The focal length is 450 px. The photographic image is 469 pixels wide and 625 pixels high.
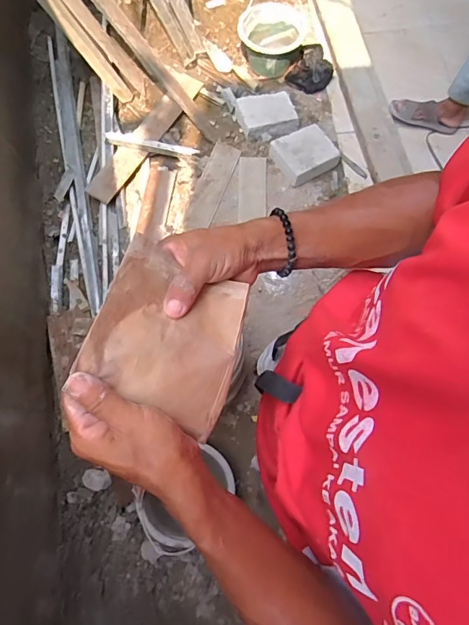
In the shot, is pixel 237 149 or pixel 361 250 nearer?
pixel 361 250

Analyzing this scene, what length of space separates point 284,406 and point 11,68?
1.682 metres

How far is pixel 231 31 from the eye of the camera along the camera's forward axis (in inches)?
68.32

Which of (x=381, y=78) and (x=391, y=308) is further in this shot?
(x=381, y=78)

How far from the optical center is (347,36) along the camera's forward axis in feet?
5.589

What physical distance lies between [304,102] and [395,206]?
4.585 feet

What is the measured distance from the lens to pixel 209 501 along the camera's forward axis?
346 mm

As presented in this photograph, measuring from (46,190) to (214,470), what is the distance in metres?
1.123

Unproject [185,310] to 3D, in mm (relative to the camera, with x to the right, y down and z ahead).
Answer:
(-42, -2, 390)

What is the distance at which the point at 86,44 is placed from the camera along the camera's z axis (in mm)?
1461

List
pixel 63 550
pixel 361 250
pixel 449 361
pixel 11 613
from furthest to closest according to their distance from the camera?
pixel 63 550 → pixel 11 613 → pixel 361 250 → pixel 449 361

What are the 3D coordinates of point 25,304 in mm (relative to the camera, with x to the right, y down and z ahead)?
(-596, -22, 1297)

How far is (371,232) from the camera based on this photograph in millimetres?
440

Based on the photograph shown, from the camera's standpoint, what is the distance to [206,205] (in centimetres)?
153.8

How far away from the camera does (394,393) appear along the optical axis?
0.275 m

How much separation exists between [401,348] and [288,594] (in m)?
0.218

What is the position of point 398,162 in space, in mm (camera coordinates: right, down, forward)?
(556, -510, 1542)

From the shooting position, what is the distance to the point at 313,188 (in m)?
1.564

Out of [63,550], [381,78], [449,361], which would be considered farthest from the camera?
[381,78]

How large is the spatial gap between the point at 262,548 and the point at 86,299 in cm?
119.0

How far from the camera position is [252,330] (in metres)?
1.440

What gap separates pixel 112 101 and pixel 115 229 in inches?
19.73

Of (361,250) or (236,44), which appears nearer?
(361,250)
